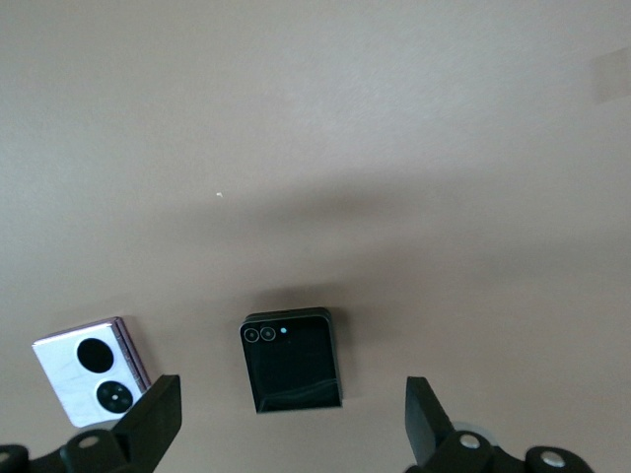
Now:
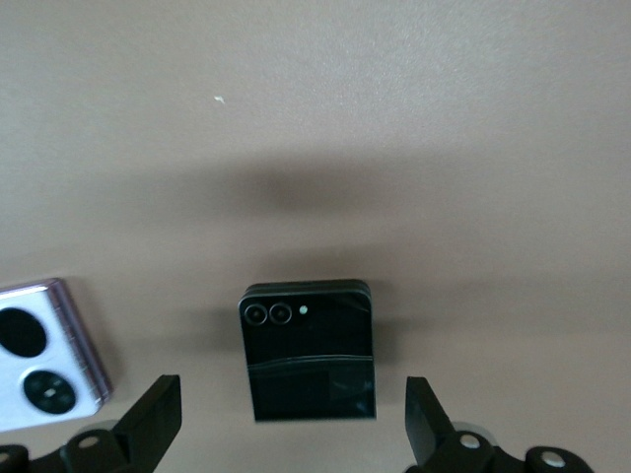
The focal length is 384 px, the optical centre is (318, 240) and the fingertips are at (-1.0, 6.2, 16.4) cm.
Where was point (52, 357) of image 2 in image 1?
[116, 371]
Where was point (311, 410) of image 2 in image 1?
[295, 402]
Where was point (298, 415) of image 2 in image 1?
[286, 407]
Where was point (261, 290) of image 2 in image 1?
[254, 318]
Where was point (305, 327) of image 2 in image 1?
[285, 342]
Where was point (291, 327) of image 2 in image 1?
[276, 343]
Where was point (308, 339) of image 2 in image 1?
[288, 351]
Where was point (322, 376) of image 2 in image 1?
[301, 377]
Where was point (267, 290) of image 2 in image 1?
[258, 317]
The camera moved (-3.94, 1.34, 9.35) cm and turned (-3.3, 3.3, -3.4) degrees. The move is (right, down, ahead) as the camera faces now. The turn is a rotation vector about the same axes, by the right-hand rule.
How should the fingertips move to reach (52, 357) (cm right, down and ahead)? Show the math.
Same point in image 1: (116, 371)
Lens distortion: small
With the camera's turn undone = (116, 371) rotated by (3.3, -3.3, 3.4) degrees = (84, 338)
Shift in x = 84 - 52 = 32 px
Pixels from centre = 84 - 318 = -234 px
Depth = (focal length * move right - pixels from centre * move ahead) / shift = (384 * (-3.94) - (-234) * 9.35) / 32 = (-1512.96 - (-2187.9)) / 32 = 674.94 / 32 = 21.1 cm
Right of the camera ~ -14.8 cm
Down from the camera ~ 6.5 cm
Offset = (right, down, depth) - fingertips = (-14.8, 6.5, 21.1) - (-1.0, 6.2, 16.4) = (-13.8, 0.3, 4.7) cm
Between the fingers? no
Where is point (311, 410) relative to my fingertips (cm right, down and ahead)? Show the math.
Same point in image 1: (295, 402)
Lens distortion: small
With the camera's turn undone = (295, 402) rotated by (3.3, -3.3, 3.4) degrees = (265, 375)
Shift in x = 265 - 311 = -46 px
Pixels from centre = 265 - 318 = -53 px
Depth = (focal length * move right - pixels from centre * move ahead) / shift = (384 * (-3.94) - (-53) * 9.35) / (-46) = (-1512.96 - (-495.55)) / (-46) = -1017.41 / (-46) = 22.1 cm
Right of the camera = (x - centre x) * depth / focal length = (311 - 318) * 22.1 / 384 = -0.4 cm
Down from the camera = (y - centre y) * depth / focal length = (410 - 240) * 22.1 / 384 = 9.8 cm
Offset = (right, down, depth) - fingertips = (-0.4, 9.8, 22.1) - (-1.0, 6.2, 16.4) = (0.6, 3.6, 5.7) cm
Between the fingers? no
